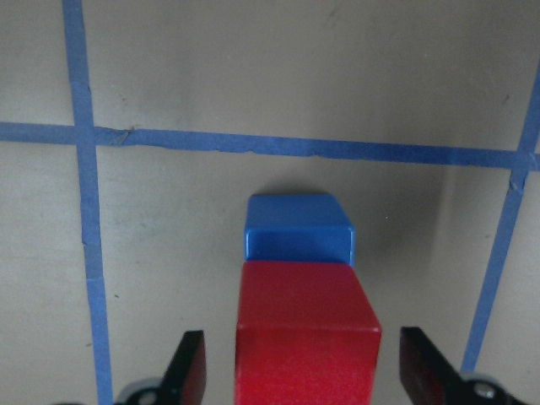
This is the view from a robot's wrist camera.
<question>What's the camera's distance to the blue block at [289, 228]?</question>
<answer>173 mm</answer>
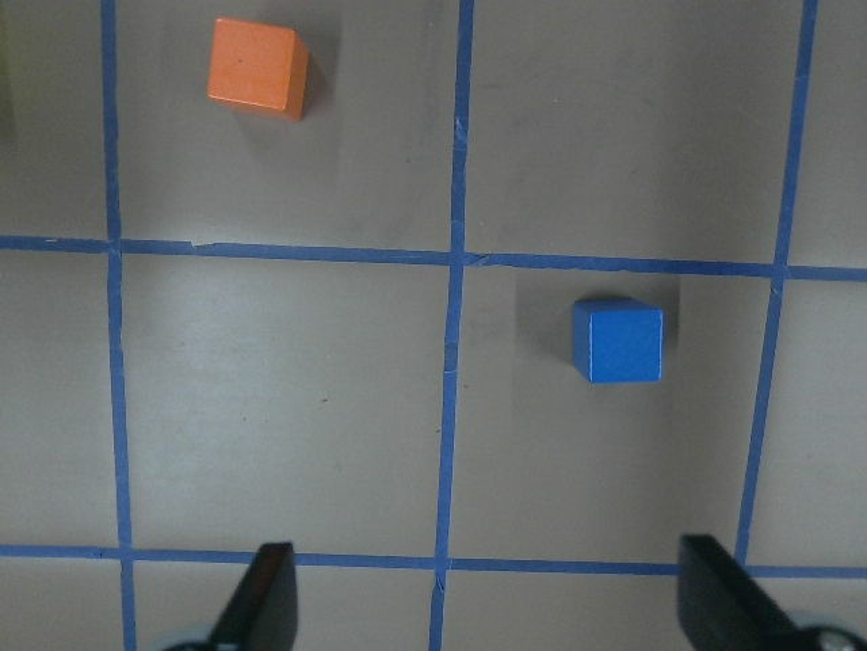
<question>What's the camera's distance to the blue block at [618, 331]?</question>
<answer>413 mm</answer>
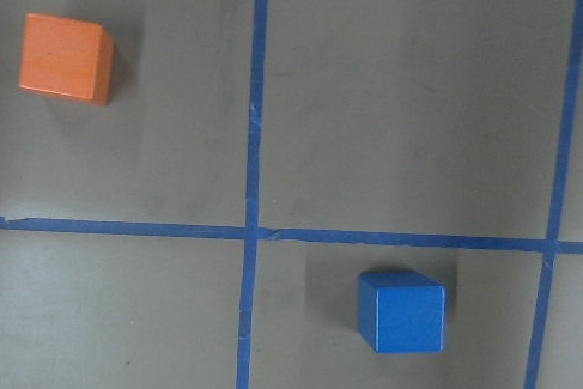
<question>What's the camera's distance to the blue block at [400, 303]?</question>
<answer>391 mm</answer>
